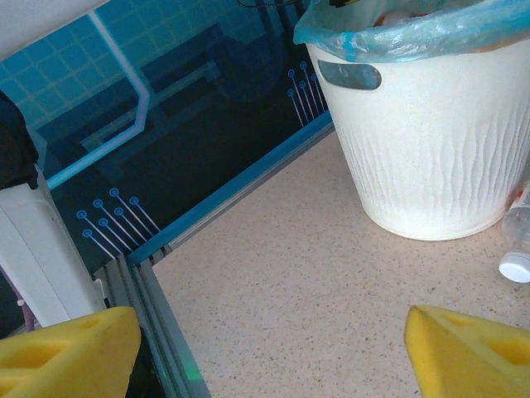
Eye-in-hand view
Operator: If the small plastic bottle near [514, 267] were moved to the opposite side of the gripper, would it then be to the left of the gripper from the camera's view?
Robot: yes
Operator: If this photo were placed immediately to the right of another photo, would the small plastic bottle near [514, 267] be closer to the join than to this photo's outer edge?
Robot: no
